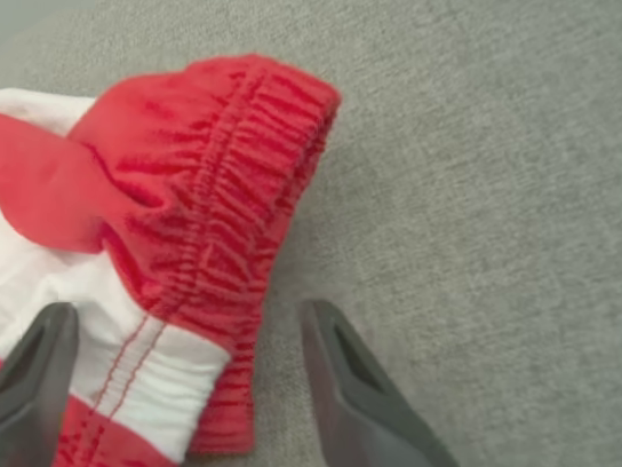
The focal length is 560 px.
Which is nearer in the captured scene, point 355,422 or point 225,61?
point 355,422

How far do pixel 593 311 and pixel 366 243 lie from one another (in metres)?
0.042

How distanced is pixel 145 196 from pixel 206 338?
0.029m

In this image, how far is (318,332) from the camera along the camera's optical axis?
97 millimetres

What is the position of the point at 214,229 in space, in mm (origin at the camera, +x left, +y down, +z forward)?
(18, -1, 106)

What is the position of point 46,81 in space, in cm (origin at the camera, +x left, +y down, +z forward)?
(11.4, -6.7, 23.3)

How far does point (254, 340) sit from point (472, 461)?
0.142 feet

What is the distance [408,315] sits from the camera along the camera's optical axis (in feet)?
0.388

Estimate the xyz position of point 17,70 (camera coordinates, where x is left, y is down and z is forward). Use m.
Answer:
(0.142, -0.082, 0.259)

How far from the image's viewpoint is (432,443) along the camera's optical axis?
0.078 meters

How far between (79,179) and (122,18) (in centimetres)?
14.7

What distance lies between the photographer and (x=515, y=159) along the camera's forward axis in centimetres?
12.8

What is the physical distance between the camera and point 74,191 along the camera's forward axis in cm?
11.0

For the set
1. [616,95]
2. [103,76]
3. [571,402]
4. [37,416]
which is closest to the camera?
[37,416]

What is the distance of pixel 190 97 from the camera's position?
0.113 metres

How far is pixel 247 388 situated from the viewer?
115 millimetres

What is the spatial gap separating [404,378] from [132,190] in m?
0.063

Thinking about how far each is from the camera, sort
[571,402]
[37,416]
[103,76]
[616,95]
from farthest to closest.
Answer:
[103,76], [616,95], [571,402], [37,416]

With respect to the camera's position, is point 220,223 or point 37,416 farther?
point 220,223

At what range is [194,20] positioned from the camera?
0.669ft

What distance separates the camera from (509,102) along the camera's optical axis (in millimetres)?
135

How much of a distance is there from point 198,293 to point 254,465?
3.8 cm
